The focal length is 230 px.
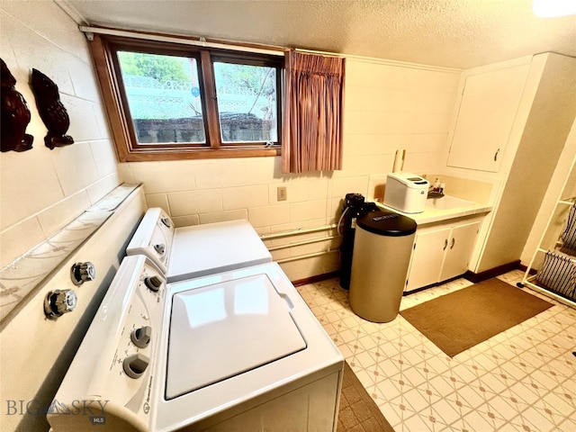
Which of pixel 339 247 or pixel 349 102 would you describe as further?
pixel 339 247

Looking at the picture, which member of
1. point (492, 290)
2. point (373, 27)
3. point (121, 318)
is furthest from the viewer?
point (492, 290)

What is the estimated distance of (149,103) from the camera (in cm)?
158

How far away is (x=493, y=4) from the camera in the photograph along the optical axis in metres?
1.13

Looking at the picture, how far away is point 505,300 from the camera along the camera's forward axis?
213 cm

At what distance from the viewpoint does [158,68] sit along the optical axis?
1539 millimetres

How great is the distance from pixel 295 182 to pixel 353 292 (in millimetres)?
1086

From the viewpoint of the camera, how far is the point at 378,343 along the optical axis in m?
1.71

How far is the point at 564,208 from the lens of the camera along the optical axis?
2.22m

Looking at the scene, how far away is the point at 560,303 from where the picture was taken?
2.06 m

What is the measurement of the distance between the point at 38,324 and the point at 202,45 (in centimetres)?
166

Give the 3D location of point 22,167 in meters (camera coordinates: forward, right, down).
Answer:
(0.68, -0.79, -0.14)

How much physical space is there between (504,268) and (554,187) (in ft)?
3.09

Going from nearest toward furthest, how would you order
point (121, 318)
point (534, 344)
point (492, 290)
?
1. point (121, 318)
2. point (534, 344)
3. point (492, 290)

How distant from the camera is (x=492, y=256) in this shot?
2369 mm

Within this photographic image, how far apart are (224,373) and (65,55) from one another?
152 cm

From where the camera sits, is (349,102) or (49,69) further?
(349,102)

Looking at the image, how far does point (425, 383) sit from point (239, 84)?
243cm

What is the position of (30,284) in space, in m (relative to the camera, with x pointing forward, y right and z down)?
(0.51, -0.58, 0.15)

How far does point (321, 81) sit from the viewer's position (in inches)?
70.4

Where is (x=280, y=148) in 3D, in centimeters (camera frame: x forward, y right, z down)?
(191, -6, -57)

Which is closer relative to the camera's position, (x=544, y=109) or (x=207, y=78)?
(x=207, y=78)

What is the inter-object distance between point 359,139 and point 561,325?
7.33 ft
